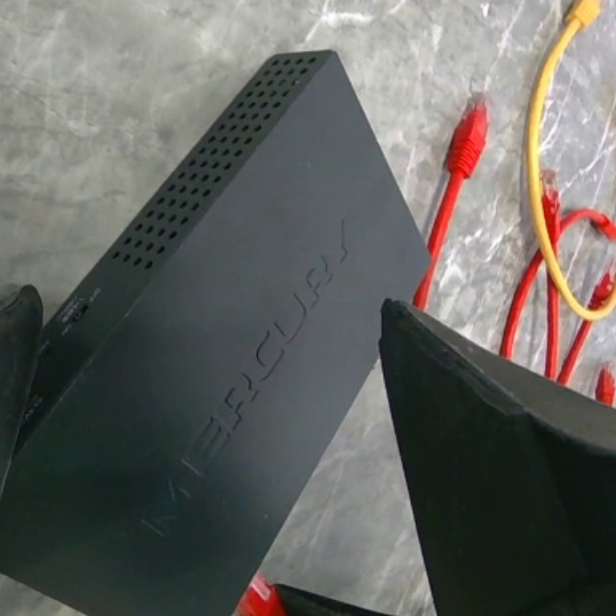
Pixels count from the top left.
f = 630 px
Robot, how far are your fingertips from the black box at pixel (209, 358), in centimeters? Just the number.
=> 2.0
